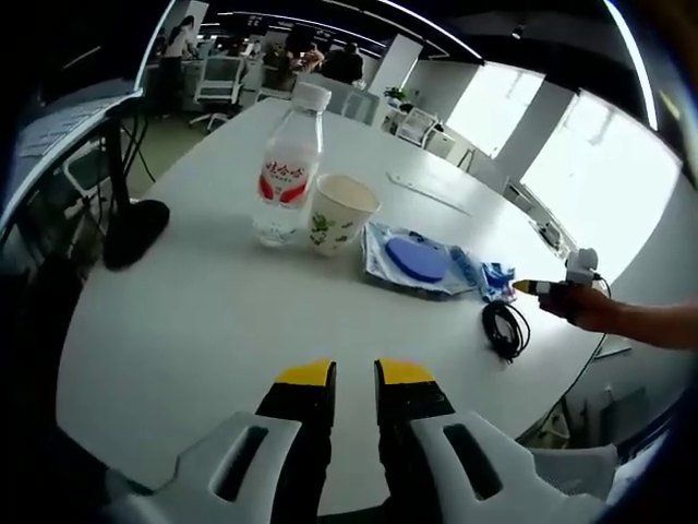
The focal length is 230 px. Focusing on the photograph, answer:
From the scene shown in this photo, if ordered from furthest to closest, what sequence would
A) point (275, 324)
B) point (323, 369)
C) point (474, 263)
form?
point (474, 263) > point (275, 324) > point (323, 369)

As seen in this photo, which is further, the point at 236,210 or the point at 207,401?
the point at 236,210

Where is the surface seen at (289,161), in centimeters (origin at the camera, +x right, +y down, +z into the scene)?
(-5.7, -8.5, 18.0)

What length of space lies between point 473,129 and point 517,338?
424.5cm

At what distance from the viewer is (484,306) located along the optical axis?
34.2 cm

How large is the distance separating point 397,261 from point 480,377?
0.194m

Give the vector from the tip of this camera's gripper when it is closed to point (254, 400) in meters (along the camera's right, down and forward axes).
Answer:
(-0.075, 0.057, 0.017)

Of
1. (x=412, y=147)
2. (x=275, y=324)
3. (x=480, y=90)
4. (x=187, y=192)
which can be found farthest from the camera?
(x=480, y=90)

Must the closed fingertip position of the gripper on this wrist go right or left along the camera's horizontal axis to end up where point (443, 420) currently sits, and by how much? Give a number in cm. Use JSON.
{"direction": "right", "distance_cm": 2.8}

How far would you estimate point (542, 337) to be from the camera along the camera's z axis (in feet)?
1.180

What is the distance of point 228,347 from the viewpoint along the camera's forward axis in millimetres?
160

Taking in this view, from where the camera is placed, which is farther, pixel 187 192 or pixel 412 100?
pixel 412 100

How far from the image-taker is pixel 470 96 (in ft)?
10.683

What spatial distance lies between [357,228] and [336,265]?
0.054 metres

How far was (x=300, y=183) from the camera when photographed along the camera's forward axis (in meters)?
0.199

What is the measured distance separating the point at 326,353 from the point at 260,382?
0.066 meters

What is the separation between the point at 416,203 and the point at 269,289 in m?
0.395

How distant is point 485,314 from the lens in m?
0.318

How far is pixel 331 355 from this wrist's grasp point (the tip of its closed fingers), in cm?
8.2

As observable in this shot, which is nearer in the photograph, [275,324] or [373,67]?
[275,324]

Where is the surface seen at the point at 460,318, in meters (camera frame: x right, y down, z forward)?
(0.150, 0.083, 0.298)

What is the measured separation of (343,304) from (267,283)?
8.1 cm

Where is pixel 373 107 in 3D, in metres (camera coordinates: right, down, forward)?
(0.089, -0.766, 0.976)

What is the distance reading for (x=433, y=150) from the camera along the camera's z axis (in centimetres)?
320.2

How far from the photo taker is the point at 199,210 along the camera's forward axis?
240mm

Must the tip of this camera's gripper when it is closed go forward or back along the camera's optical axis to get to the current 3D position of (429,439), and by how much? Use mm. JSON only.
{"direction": "back", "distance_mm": 80}

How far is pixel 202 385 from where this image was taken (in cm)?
12.9
